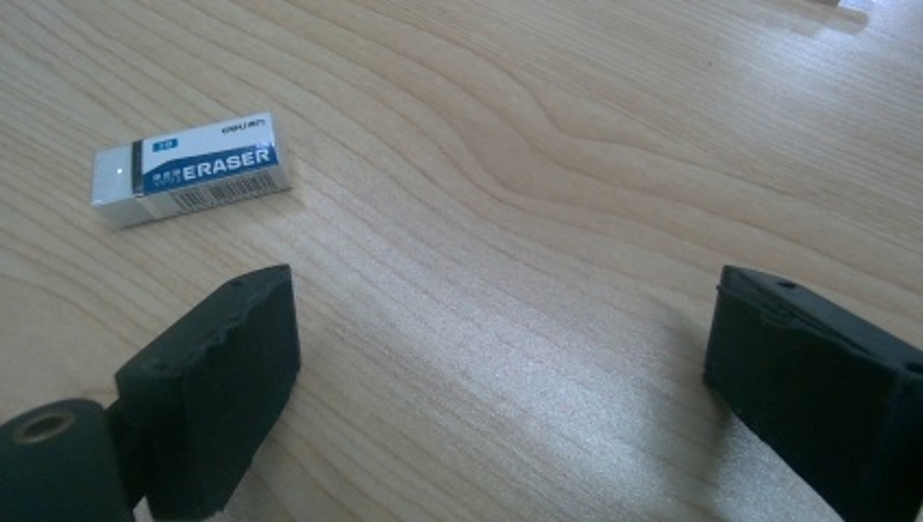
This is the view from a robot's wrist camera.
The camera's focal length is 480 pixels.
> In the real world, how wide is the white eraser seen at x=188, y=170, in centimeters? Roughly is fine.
2
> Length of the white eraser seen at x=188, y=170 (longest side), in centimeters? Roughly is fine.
4
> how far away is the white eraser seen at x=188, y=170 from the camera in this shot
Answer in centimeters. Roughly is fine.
11
